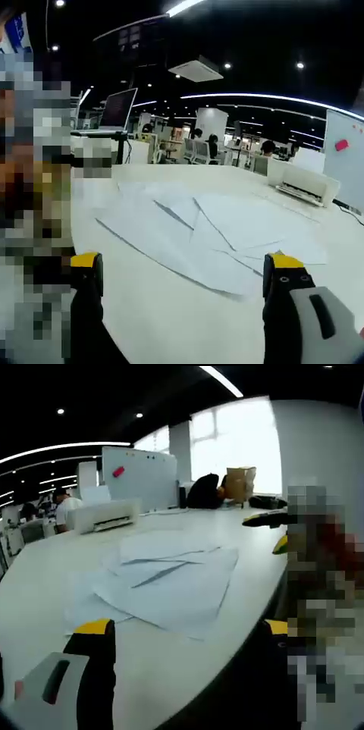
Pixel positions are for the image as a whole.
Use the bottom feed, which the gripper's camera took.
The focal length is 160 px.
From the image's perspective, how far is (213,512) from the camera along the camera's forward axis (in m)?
1.14

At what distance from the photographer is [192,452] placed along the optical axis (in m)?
2.93

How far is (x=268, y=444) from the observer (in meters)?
1.89

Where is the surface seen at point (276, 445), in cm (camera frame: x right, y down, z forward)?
(148.1, -162.7, 180.8)

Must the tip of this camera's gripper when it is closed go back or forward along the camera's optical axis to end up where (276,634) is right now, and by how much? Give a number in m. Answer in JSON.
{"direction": "back", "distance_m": 0.053}

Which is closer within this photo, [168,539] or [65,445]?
[168,539]

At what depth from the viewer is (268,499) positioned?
1.46 m

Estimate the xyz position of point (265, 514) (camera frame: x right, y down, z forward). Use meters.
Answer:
(0.204, -0.082, 0.351)

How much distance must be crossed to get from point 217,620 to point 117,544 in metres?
0.44

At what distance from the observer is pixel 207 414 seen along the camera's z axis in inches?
94.83

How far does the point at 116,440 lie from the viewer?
3757 mm

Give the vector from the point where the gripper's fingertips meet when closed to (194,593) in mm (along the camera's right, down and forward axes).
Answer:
(20, 21, 119)

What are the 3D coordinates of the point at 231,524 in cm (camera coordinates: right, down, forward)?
(23.9, -11.5, 74.2)

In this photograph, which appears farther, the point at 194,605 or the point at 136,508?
the point at 136,508

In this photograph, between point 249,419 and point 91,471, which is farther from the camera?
point 91,471

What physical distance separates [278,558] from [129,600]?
1.120 feet

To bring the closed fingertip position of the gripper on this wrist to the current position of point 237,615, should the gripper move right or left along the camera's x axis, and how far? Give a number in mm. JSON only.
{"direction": "right", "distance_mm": 74}

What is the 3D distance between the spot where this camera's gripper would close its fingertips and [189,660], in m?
0.06

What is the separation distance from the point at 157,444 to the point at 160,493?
9.718 feet

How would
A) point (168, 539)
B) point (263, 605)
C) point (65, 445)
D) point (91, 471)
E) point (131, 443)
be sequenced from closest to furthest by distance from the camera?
point (263, 605)
point (168, 539)
point (65, 445)
point (131, 443)
point (91, 471)

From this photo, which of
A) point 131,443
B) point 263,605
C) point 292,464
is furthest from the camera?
point 131,443

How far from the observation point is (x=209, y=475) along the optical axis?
151.4 centimetres

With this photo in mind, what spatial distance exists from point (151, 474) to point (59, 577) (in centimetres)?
135.6

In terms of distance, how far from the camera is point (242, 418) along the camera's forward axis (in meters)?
2.00

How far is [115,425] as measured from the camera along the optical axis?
291.1 centimetres

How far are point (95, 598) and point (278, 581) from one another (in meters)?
0.32

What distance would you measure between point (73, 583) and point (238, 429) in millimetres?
3125
